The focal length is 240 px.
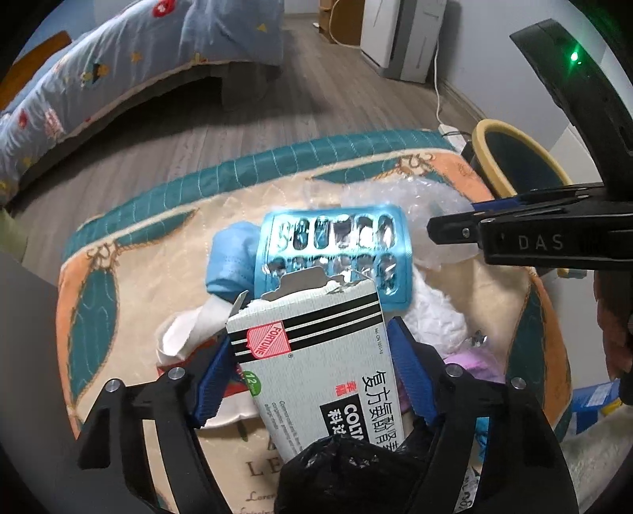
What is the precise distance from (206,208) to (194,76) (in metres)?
0.669

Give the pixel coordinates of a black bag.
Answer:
(348,475)

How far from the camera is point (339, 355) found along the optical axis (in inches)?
4.10

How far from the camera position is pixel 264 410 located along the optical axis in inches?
3.85

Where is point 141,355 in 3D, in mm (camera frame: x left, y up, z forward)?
(141, -75, 147)

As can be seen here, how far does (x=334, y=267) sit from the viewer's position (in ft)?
0.461

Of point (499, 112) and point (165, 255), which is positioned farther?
point (499, 112)

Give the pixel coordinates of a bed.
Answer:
[119, 71]

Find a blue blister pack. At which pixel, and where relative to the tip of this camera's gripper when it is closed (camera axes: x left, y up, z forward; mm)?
(336, 253), offset (-12, 39, 13)

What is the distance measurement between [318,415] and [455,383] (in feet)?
0.216

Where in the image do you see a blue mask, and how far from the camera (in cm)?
[230,257], 15.0 cm

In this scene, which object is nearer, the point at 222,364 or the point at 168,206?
the point at 222,364

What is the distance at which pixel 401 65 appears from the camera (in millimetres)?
771

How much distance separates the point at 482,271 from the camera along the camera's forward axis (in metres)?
0.178

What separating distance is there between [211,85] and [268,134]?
1.629 ft

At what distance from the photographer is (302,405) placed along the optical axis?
0.100 m

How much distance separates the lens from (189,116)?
0.657m

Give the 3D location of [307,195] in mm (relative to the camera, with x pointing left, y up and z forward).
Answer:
(8, 57, 205)

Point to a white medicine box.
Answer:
(325, 364)

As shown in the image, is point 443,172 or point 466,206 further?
point 443,172

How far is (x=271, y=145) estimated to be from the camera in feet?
1.900

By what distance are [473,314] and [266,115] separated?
0.747m
